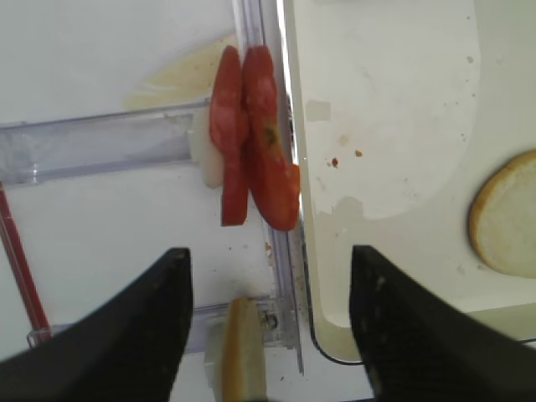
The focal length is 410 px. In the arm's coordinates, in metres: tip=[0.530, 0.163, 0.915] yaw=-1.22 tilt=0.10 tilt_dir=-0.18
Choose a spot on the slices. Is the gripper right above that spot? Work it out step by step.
Slices: pixel (252, 138)
Going straight down, the gripper lands at: (260, 190)
Offset right in the image: about -0.004 m
Offset up in the image: about 0.025 m
Image right, in the arm's axes = (cos(yaw), sin(yaw)) = (cos(-1.22), sin(-1.22)) = (0.344, -0.939)
Image up, in the arm's axes = (-sin(yaw), cos(yaw)) = (0.939, 0.344)
Move = offset right * image right + offset up * image up = -0.004 * (0.344, -0.939) + 0.025 * (0.939, 0.344) = (0.022, 0.012) m
Goal = tip + move = (0.530, 0.163) + (0.022, 0.012) = (0.552, 0.175) m
Distance to move = sqrt(0.022^2 + 0.012^2) = 0.025 m
Lined up (within 0.02 m)? 0.025 >= 0.02, so no
